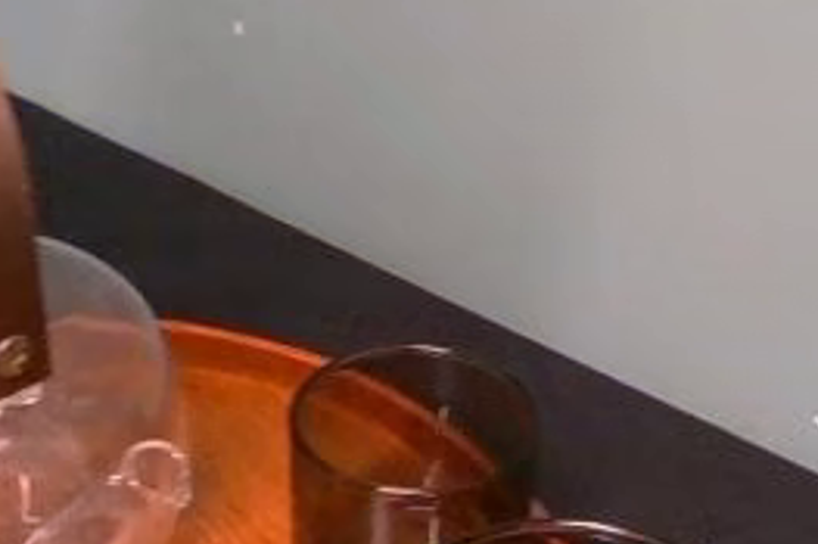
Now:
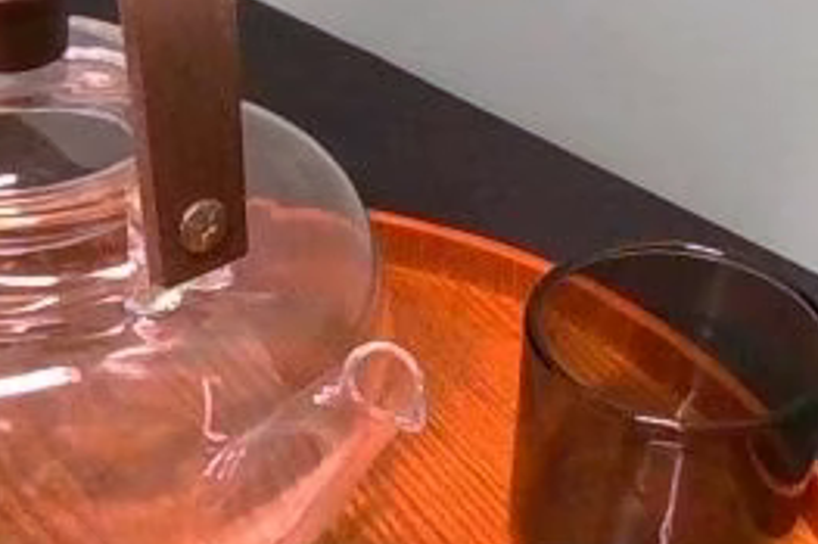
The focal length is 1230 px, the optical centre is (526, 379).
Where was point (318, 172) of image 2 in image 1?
[121, 299]
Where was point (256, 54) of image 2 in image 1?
[85, 186]
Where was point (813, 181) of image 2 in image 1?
[564, 280]
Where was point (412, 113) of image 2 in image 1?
[223, 230]
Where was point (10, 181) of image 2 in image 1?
out of view
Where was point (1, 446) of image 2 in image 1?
out of view
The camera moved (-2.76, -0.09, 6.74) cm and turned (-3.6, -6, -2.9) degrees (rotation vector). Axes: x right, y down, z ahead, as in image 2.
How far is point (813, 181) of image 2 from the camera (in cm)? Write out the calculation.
Match in image 1: (564, 280)
Lens distortion: small
With the camera's turn undone = (564, 280) rotated by (3.6, 6, 2.9) degrees = (702, 206)
Parallax in x = 702 − 813 = -111 px
Pixels from centre = 702 − 526 = 176 px
Depth = (focal length × move right − pixels from centre × move ahead) / parallax = (1230 × (-2.76) − 176 × 6.74) / (-111) = (-3394.8 − 1186.24) / (-111) = -4581.04 / (-111) = 41.3 cm
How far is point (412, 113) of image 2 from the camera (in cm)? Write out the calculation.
Match in image 1: (223, 230)
Lens distortion: small
With the camera's turn undone = (223, 230) rotated by (3.6, 6, 2.9) degrees = (364, 143)
Parallax in x = 364 − 412 = -48 px
Pixels from centre = 364 − 526 = -162 px
Depth = (focal length × move right − pixels from centre × move ahead) / parallax = (1230 × (-2.76) − (-162) × 6.74) / (-48) = (-3394.8 − (-1091.88)) / (-48) = -2302.92 / (-48) = 48.0 cm
